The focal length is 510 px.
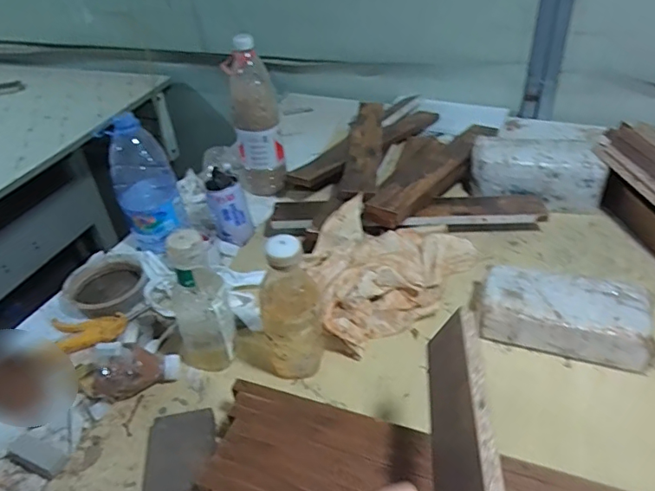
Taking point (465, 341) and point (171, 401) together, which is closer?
point (465, 341)

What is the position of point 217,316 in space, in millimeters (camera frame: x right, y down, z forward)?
(-138, 90, 639)

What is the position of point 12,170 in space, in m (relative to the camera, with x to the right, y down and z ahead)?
(-0.745, -0.178, 1.200)

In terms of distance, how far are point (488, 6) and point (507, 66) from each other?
0.15 m

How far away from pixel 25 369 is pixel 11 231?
3.732 ft

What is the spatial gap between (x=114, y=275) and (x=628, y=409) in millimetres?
804

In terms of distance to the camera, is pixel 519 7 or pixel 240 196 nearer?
pixel 240 196

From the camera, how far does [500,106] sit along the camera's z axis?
1.28 meters

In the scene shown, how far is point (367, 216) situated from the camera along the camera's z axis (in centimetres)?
83.3

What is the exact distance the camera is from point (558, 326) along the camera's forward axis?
2.100 feet

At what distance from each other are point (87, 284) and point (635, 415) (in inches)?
32.72

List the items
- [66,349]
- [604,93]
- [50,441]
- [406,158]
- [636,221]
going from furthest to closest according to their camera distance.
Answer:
[604,93]
[406,158]
[636,221]
[66,349]
[50,441]

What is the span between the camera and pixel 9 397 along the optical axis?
71.2 centimetres

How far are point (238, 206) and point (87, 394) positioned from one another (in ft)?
1.22

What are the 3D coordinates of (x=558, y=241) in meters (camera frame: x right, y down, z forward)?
(0.392, -0.007, 0.859)

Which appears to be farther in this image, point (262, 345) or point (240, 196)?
point (240, 196)

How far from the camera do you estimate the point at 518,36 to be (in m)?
1.20

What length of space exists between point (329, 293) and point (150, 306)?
1.041ft

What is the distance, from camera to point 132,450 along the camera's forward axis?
614 millimetres

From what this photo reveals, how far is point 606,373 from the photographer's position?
64.1 centimetres

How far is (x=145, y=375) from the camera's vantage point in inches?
26.03

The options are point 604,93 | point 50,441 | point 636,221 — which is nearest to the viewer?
point 50,441

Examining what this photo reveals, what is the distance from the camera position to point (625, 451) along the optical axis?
1.836ft
